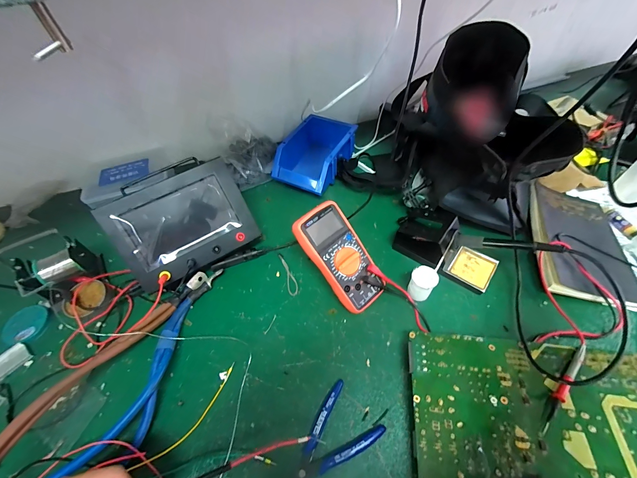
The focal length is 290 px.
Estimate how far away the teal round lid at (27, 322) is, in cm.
46.1
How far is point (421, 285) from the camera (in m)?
0.422
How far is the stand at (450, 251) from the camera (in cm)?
47.0
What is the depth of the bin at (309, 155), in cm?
62.4
